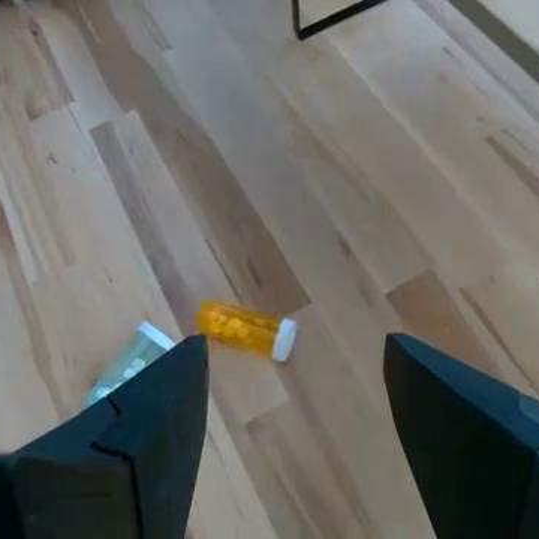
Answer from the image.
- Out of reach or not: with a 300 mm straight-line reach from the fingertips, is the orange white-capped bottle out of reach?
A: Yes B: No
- B
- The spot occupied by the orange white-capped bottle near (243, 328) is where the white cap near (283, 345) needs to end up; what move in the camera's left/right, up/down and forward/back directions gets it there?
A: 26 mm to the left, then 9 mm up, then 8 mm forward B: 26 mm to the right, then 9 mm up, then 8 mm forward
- A
